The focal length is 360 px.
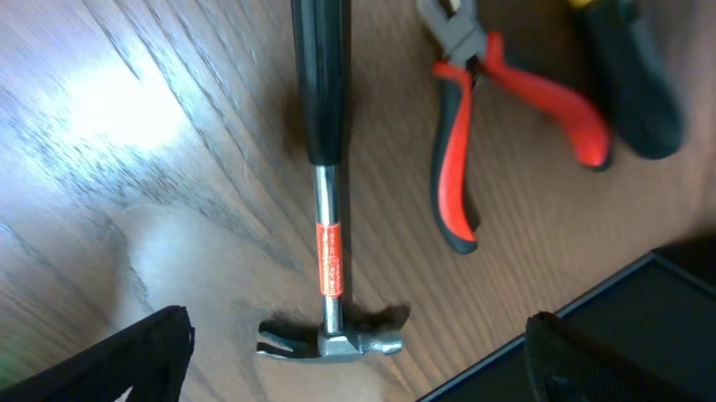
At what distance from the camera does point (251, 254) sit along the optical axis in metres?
0.15

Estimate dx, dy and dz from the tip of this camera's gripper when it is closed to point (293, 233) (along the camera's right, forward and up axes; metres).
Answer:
(-0.028, 0.059, 0.020)

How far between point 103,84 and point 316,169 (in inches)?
2.96

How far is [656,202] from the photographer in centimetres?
18.2

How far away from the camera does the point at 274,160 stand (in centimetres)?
13.9

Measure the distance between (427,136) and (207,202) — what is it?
0.09 meters

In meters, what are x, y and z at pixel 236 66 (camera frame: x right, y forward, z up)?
(-0.043, 0.123, 0.046)

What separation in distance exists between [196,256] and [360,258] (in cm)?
7.0

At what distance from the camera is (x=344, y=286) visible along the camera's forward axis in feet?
0.56

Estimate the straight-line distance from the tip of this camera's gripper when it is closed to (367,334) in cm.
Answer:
8.4

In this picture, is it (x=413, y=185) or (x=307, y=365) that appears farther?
(x=307, y=365)

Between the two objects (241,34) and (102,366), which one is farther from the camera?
(241,34)

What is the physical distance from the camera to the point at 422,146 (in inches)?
5.81

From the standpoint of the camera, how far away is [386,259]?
6.62 inches

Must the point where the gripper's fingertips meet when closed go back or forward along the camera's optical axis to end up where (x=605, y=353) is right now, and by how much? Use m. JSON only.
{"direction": "back", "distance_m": 0.026}

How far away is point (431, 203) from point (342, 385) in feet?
0.38

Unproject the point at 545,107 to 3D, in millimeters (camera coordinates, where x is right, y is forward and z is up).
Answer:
(72, 141, 37)

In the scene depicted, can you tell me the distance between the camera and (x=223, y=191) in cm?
14.1

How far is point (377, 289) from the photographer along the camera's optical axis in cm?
17.5

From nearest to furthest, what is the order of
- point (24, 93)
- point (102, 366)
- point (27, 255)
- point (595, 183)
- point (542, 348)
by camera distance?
point (102, 366) < point (542, 348) < point (24, 93) < point (27, 255) < point (595, 183)

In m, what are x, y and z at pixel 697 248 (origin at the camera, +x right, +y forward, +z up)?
(0.189, 0.202, -0.027)

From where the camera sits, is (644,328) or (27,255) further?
(644,328)

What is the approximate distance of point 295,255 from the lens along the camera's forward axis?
6.26 inches

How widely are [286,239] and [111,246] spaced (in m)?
0.07

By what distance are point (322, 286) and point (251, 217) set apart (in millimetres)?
42

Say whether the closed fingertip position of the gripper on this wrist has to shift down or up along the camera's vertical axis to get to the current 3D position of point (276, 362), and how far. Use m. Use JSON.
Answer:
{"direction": "down", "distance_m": 0.048}

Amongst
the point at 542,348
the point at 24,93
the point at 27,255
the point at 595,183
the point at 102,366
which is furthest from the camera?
the point at 595,183
